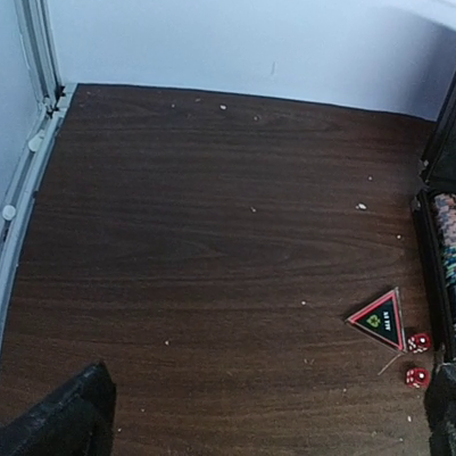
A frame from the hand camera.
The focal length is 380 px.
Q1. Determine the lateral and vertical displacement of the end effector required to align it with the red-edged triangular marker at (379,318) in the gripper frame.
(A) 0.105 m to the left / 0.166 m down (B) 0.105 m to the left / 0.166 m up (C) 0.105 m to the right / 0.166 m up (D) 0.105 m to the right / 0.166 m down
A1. (D) 0.105 m to the right / 0.166 m down

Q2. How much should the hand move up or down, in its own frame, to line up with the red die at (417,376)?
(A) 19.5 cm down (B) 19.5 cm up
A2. (A) 19.5 cm down

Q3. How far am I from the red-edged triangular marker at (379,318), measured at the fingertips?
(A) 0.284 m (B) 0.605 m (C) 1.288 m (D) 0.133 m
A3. (A) 0.284 m

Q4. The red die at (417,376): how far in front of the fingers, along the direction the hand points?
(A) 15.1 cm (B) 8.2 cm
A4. (A) 15.1 cm

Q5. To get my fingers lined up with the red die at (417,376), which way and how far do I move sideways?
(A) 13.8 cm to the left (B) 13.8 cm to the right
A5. (B) 13.8 cm to the right

